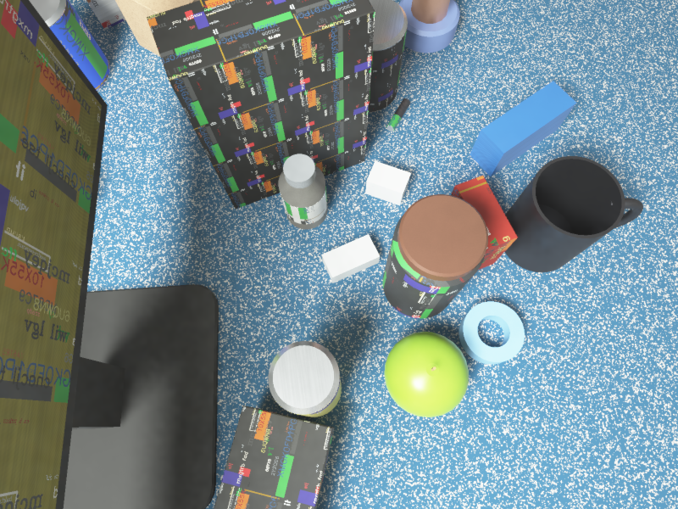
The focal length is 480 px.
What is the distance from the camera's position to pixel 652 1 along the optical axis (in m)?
0.638

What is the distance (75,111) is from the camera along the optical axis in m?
0.399

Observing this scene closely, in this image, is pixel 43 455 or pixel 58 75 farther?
pixel 58 75

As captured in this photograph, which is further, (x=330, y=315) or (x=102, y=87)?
(x=102, y=87)

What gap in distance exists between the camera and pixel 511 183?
1.810 ft

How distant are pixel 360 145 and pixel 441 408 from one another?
11.10 inches

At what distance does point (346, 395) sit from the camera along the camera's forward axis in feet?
1.564

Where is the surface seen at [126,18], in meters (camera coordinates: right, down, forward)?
(-0.256, -0.284, 0.581)

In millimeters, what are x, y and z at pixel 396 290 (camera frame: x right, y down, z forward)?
(53, 33, 447)

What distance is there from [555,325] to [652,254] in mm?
139

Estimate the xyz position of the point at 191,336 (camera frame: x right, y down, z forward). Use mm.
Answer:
(-150, 83, 489)

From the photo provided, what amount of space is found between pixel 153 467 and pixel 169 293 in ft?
0.547

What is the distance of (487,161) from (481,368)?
22.7cm

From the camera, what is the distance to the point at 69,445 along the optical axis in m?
0.357

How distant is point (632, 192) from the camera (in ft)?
1.791

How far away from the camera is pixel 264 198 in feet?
1.798

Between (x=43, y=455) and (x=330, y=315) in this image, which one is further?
(x=330, y=315)

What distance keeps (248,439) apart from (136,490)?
13.4cm

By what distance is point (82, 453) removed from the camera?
45.3cm

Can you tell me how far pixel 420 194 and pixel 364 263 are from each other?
0.113m

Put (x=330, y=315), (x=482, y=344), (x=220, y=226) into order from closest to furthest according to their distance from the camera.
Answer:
(x=482, y=344) → (x=330, y=315) → (x=220, y=226)

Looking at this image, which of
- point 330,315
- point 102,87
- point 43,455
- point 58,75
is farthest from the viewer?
point 102,87

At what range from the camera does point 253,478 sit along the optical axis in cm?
39.1
